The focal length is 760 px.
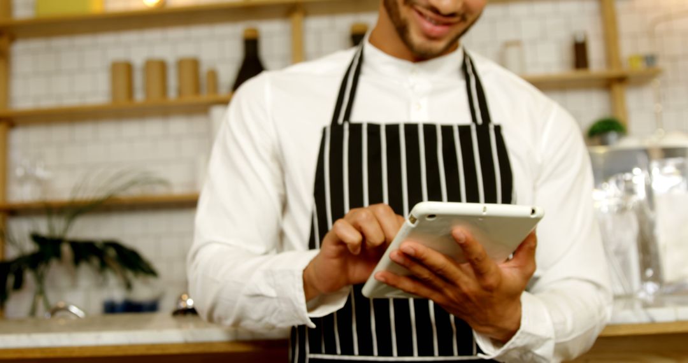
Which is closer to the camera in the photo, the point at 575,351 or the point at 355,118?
the point at 575,351

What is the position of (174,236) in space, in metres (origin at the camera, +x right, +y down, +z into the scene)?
(-0.83, 0.27, 3.71)

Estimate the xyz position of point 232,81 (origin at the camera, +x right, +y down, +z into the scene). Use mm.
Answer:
(-552, -498, 3760)

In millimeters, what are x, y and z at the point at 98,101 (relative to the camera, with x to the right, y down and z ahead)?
(-1252, -408, 3857)

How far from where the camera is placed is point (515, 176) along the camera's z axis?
1.37 meters

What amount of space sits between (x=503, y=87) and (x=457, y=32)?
0.18m

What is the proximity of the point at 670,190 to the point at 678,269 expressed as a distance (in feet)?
0.60

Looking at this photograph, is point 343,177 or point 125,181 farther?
point 125,181

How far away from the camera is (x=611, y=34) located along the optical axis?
3.56m

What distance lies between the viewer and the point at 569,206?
133cm

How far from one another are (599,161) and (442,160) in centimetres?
68

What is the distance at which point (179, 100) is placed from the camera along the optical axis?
3.51m

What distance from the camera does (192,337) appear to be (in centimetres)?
146

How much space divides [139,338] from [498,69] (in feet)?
2.93

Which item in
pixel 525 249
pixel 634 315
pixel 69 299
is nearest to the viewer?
pixel 525 249

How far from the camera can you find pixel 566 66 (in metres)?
3.72

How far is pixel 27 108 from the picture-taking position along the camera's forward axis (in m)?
3.90

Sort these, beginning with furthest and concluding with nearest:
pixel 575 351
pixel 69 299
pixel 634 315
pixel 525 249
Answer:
pixel 69 299
pixel 634 315
pixel 575 351
pixel 525 249

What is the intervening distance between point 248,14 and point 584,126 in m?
1.72

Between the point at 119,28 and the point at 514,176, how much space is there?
2960 mm

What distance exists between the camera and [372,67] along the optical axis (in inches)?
59.6

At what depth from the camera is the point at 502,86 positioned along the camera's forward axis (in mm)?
1501

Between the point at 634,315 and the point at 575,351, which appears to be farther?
the point at 634,315
